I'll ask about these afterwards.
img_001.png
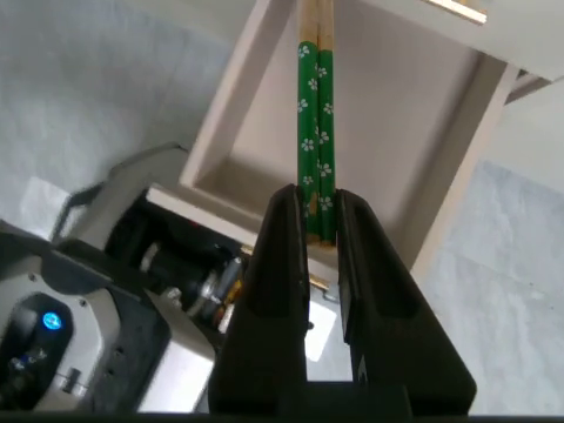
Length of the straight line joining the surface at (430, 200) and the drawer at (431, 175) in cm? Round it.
Straight line: 7 centimeters.
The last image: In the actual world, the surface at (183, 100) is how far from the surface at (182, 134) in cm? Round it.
~9 centimeters
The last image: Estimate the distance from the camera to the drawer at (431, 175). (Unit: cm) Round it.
About 61 centimeters from the camera.
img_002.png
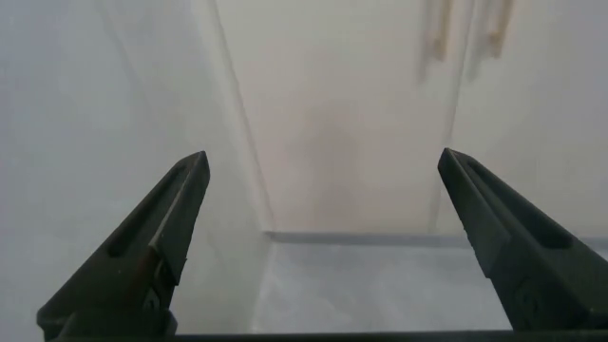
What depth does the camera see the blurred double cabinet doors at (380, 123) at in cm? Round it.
60 centimeters from the camera.
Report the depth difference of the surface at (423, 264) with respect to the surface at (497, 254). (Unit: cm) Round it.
The surface at (423, 264) is 72 centimeters farther back.
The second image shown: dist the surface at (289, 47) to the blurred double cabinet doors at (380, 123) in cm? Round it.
Just about 22 centimeters.
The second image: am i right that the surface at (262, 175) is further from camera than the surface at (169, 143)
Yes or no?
yes
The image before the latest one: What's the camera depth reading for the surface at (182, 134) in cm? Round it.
The surface at (182, 134) sits about 103 centimeters away.
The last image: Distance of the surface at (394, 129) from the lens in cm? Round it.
Looks like 60 centimeters.
